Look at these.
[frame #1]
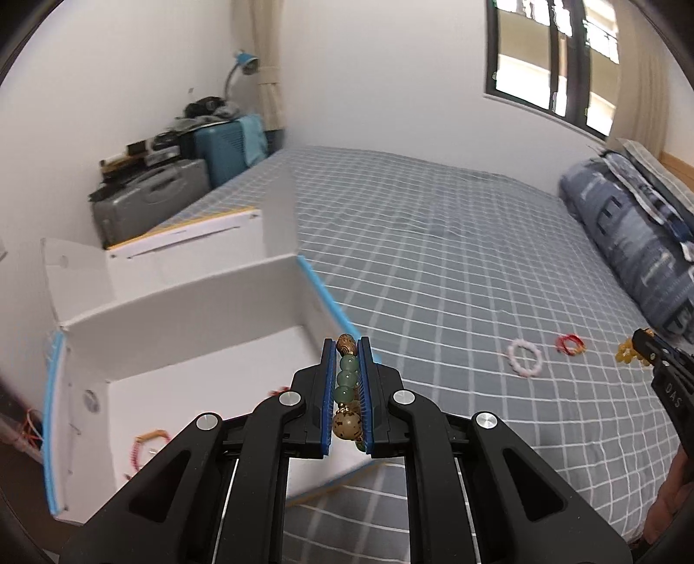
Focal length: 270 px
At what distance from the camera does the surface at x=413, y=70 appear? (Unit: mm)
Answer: 862 mm
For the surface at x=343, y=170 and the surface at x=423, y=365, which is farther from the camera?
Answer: The surface at x=343, y=170
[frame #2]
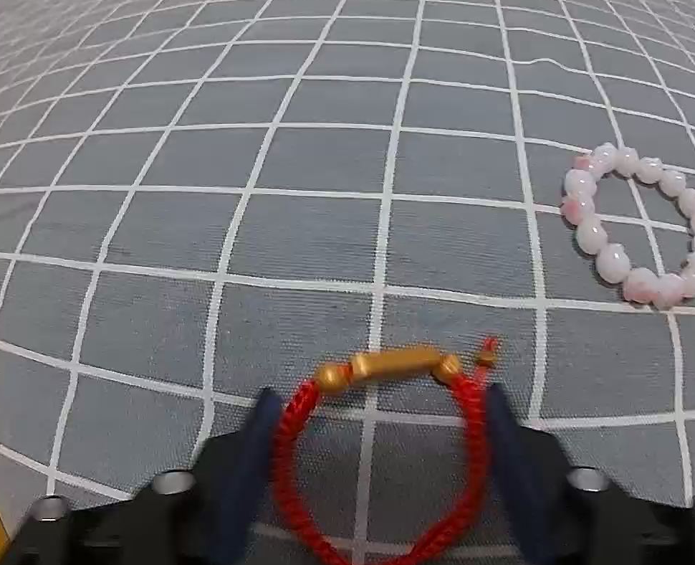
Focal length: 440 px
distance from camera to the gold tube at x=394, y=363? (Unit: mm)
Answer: 116 mm
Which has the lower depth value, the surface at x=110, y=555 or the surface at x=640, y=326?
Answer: The surface at x=110, y=555
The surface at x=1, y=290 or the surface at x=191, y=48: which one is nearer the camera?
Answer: The surface at x=1, y=290
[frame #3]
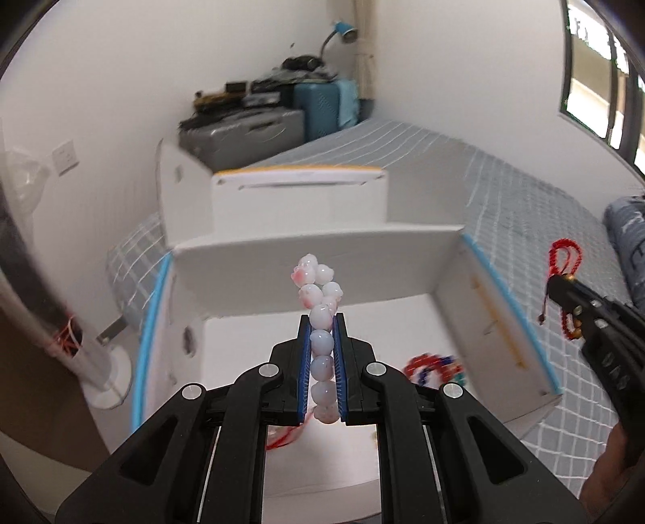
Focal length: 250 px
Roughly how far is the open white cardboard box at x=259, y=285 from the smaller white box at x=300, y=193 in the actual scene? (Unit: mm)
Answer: 238 mm
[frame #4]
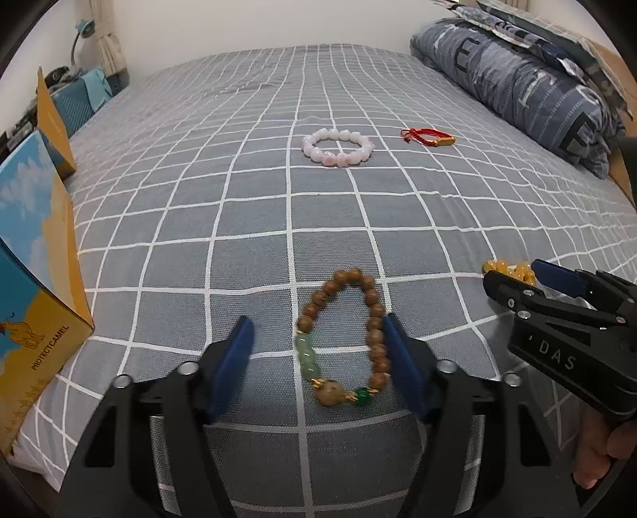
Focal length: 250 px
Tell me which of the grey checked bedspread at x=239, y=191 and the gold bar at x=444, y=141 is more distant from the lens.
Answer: The gold bar
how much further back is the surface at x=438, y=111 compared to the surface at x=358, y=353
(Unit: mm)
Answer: 269 mm
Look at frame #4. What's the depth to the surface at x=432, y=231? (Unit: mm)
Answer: 153 mm
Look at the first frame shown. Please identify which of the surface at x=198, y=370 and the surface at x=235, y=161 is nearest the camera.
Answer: The surface at x=198, y=370
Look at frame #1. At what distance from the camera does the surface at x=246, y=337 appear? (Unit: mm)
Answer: 341 mm
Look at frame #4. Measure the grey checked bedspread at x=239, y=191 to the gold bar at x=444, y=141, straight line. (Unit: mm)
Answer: 241 mm
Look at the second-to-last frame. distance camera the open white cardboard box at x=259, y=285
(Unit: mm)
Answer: 270 mm
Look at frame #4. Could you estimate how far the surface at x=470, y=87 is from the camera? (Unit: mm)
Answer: 549 mm
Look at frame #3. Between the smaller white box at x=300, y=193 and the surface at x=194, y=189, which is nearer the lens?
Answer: The surface at x=194, y=189
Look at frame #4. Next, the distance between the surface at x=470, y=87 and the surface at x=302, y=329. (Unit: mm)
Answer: 928 mm
